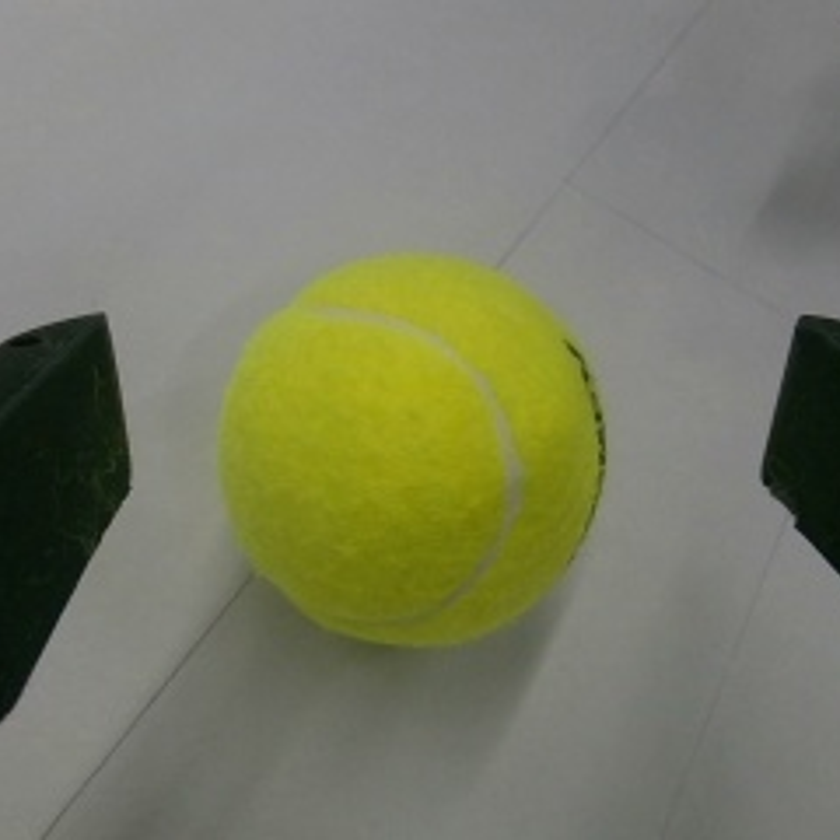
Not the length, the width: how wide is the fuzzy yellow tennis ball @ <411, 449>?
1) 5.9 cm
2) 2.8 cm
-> 1)
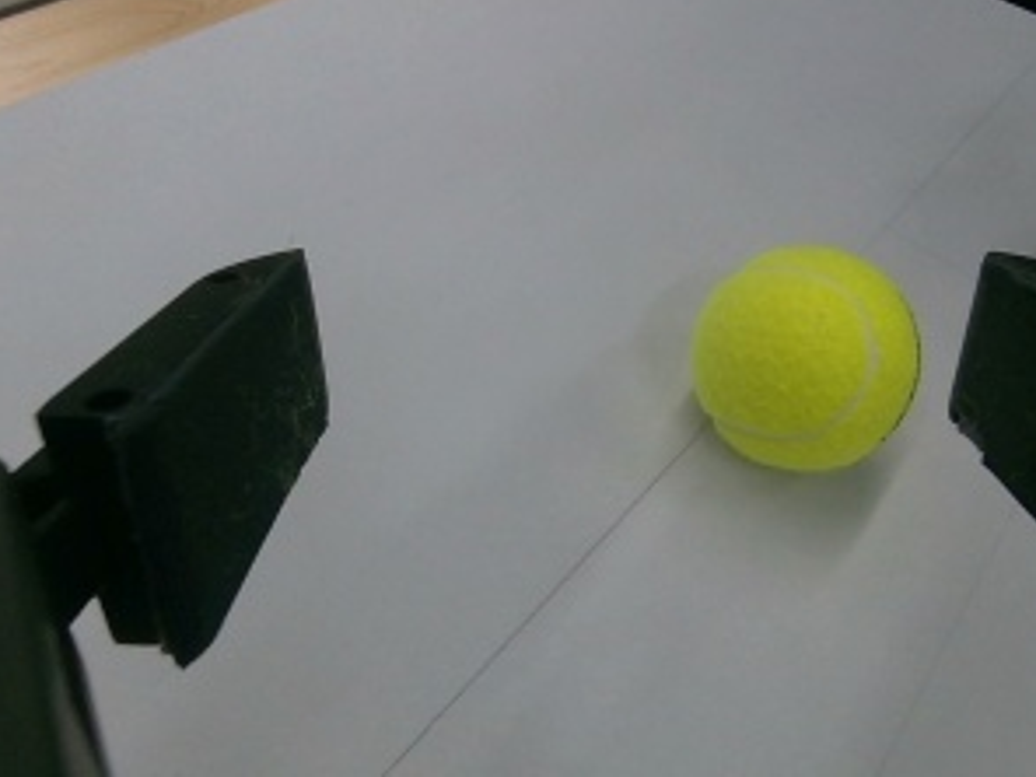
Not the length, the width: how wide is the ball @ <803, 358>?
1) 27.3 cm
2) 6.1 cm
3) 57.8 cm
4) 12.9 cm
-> 2)
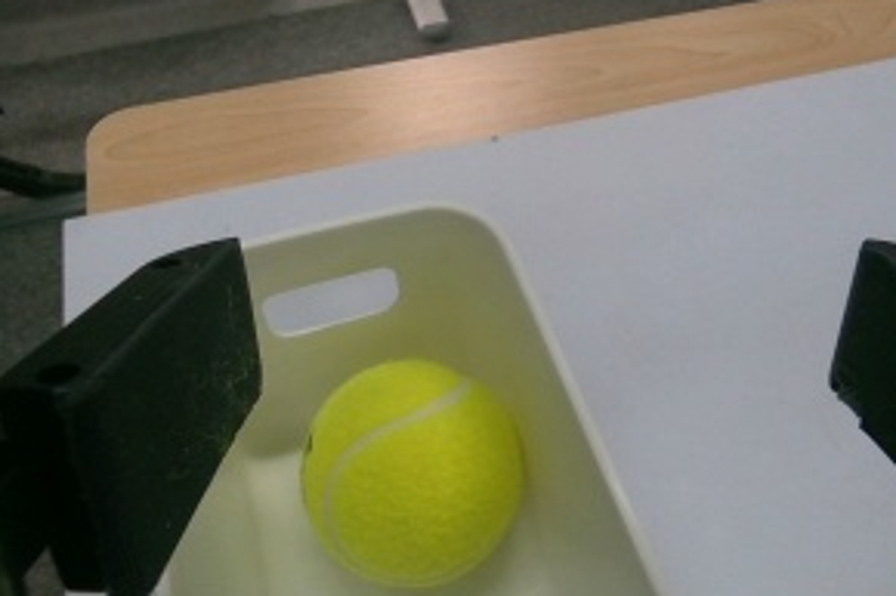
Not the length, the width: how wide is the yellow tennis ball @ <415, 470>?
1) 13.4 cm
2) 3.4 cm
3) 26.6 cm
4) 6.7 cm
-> 4)
